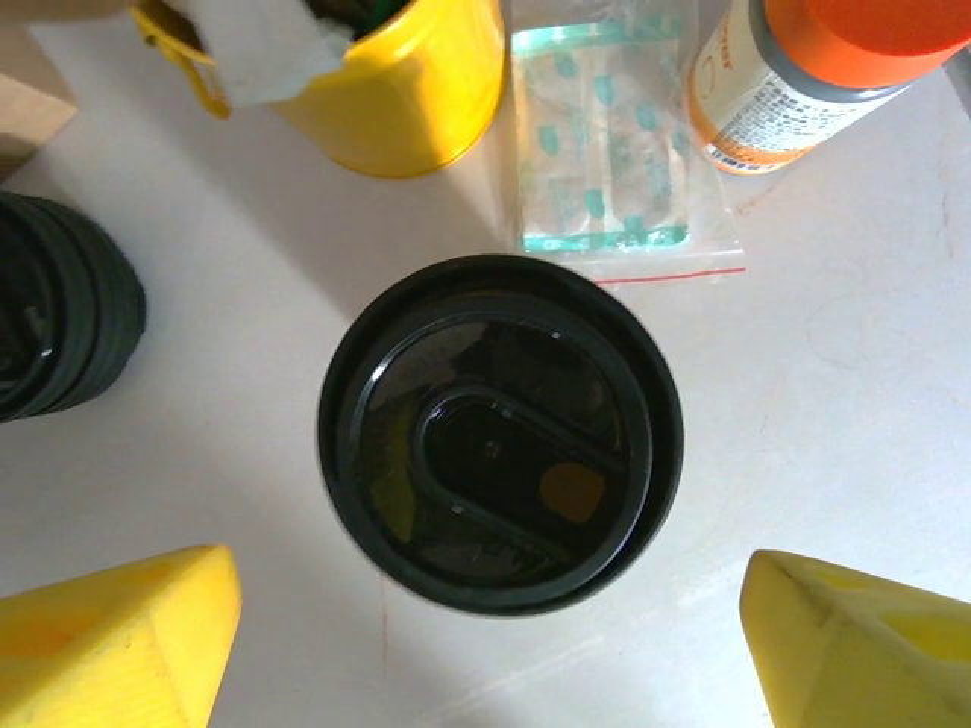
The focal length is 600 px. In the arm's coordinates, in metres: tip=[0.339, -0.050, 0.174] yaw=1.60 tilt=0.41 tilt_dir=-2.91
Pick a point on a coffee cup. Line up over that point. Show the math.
Coffee cup: at (501, 433)
Going straight down, the gripper lands at: (506, 498)
Gap right in the image ≈ -0.002 m
Gap up in the image ≈ 0.015 m
Image right, in the arm's axes = (cos(yaw), sin(yaw)) = (cos(1.60), sin(1.60)) = (-0.029, 1.000)
Image up, in the arm's axes = (-sin(yaw), cos(yaw)) = (-1.000, -0.029)
Move = gap right × image right + gap up × image up = -0.002 × (-0.029, 1.000) + 0.015 × (-1.000, -0.029) = (-0.015, -0.002) m
New position = tip + move = (0.339, -0.050) + (-0.015, -0.002) = (0.324, -0.052) m
Distance to move = √((-0.015)² + (-0.002)²) = 0.015 m
Lined up already (within 0.02 m)? 0.015 < 0.02, so yes
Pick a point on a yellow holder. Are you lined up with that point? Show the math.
Yellow holder: at (402, 76)
Going straight down, the gripper lands at: (506, 498)
Gap right in the image ≈ -0.030 m
Gap up in the image ≈ 0.106 m
Image right, in the arm's axes = (cos(yaw), sin(yaw)) = (cos(1.60), sin(1.60)) = (-0.029, 1.000)
Image up, in the arm's axes = (-sin(yaw), cos(yaw)) = (-1.000, -0.029)
Move = gap right × image right + gap up × image up = -0.030 × (-0.029, 1.000) + 0.106 × (-1.000, -0.029) = (-0.105, -0.033) m
New position = tip + move = (0.339, -0.050) + (-0.105, -0.033) = (0.234, -0.083) m
Distance to move = √((-0.105)² + (-0.033)²) = 0.110 m
Lined up (within 0.02 m)? 0.110 ≥ 0.02, so no
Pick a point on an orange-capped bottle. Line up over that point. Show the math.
Orange-capped bottle: at (804, 69)
Going straight down, the gripper lands at: (506, 498)
Gap right in the image ≈ 0.073 m
Gap up in the image ≈ 0.104 m
Image right, in the arm's axes = (cos(yaw), sin(yaw)) = (cos(1.60), sin(1.60)) = (-0.029, 1.000)
Image up, in the arm's axes = (-sin(yaw), cos(yaw)) = (-1.000, -0.029)
Move = gap right × image right + gap up × image up = 0.073 × (-0.029, 1.000) + 0.104 × (-1.000, -0.029) = (-0.106, 0.070) m
New position = tip + move = (0.339, -0.050) + (-0.106, 0.070) = (0.233, 0.020) m
Distance to move = √((-0.106)² + 0.070²) = 0.127 m
Lined up already (within 0.02 m)? 0.127 ≥ 0.02, so no
